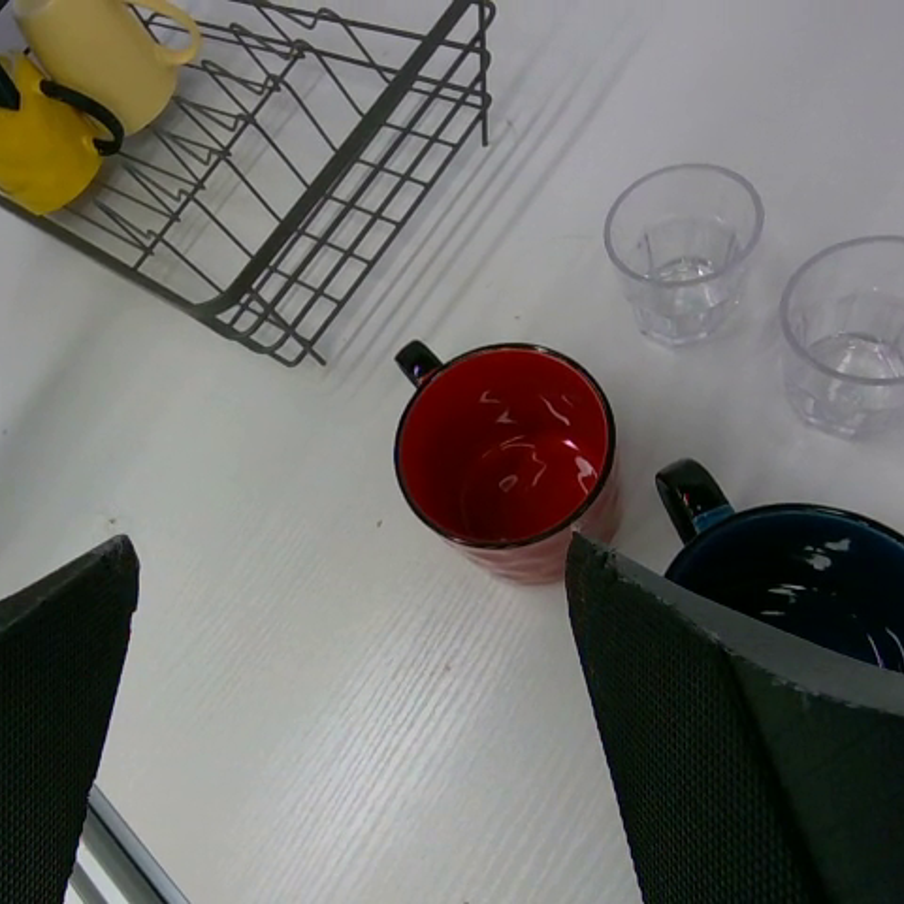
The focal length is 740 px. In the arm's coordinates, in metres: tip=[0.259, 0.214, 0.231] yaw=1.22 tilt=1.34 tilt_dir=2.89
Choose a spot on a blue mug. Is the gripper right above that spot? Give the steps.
Blue mug: at (827, 575)
Where the gripper would land: (536, 695)
Offset right in the picture ≈ 0.115 m
Offset up in the picture ≈ 0.028 m
Picture right, in the arm's axes = (cos(yaw), sin(yaw)) = (cos(1.22), sin(1.22)) = (0.344, 0.939)
Picture up, in the arm's axes = (-sin(yaw), cos(yaw)) = (-0.939, 0.344)
Move = offset right × picture right + offset up × picture up = 0.115 × (0.344, 0.939) + 0.028 × (-0.939, 0.344) = (0.013, 0.118) m
Goal = tip + move = (0.259, 0.214) + (0.013, 0.118) = (0.272, 0.332) m
Distance to move = √(0.013² + 0.118²) = 0.119 m
Lined up (within 0.02 m)? 0.119 ≥ 0.02, so no
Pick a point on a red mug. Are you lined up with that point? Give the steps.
Red mug: at (505, 437)
Where the gripper would land: (536, 695)
Offset right in the picture ≈ 0.002 m
Offset up in the picture ≈ 0.118 m
Picture right, in the arm's axes = (cos(yaw), sin(yaw)) = (cos(1.22), sin(1.22)) = (0.344, 0.939)
Picture up, in the arm's axes = (-sin(yaw), cos(yaw)) = (-0.939, 0.344)
Move = offset right × picture right + offset up × picture up = 0.002 × (0.344, 0.939) + 0.118 × (-0.939, 0.344) = (-0.110, 0.042) m
Goal = tip + move = (0.259, 0.214) + (-0.110, 0.042) = (0.149, 0.256) m
Distance to move = √((-0.110)² + 0.042²) = 0.118 m
Lined up (within 0.02 m)? 0.118 ≥ 0.02, so no
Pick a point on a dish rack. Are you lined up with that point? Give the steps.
Dish rack: at (313, 123)
Where the gripper would land: (536, 695)
Offset right in the picture ≈ -0.109 m
Offset up in the picture ≈ 0.387 m
Picture right, in the arm's axes = (cos(yaw), sin(yaw)) = (cos(1.22), sin(1.22)) = (0.344, 0.939)
Picture up, in the arm's axes = (-sin(yaw), cos(yaw)) = (-0.939, 0.344)
Move = offset right × picture right + offset up × picture up = -0.109 × (0.344, 0.939) + 0.387 × (-0.939, 0.344) = (-0.401, 0.031) m
Goal = tip + move = (0.259, 0.214) + (-0.401, 0.031) = (-0.142, 0.245) m
Distance to move = √((-0.401)² + 0.031²) = 0.402 m
Lined up (within 0.02 m)? 0.402 ≥ 0.02, so no
